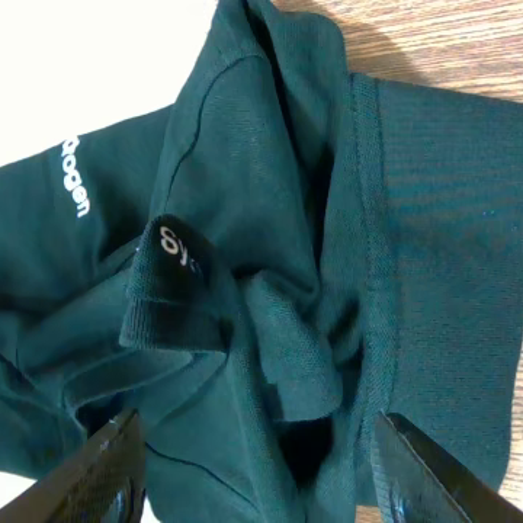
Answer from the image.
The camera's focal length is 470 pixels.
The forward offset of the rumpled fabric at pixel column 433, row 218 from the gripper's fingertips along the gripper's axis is 3.8 inches.
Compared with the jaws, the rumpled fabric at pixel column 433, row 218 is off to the right.
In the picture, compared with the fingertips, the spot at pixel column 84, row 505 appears lower.
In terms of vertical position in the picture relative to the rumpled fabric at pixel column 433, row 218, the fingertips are further down.
